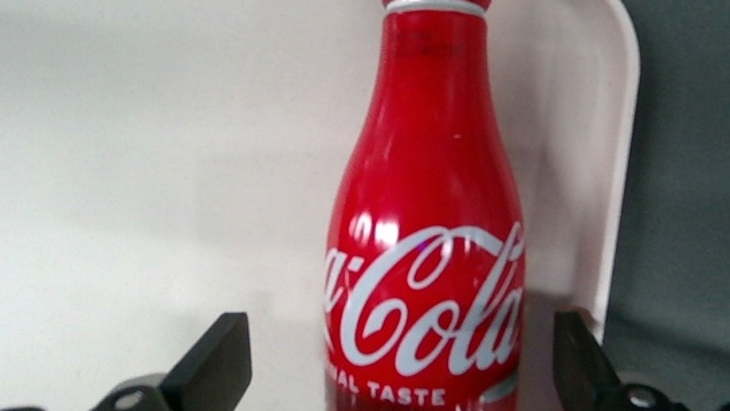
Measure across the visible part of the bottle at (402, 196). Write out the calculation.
Actual size ≈ 4.7 cm
Edge pixels: (337, 196), (517, 196)
Apparent size = 517 - 337 = 180 px
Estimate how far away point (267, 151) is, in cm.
18.1
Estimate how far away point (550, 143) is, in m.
0.162
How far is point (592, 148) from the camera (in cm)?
15.8
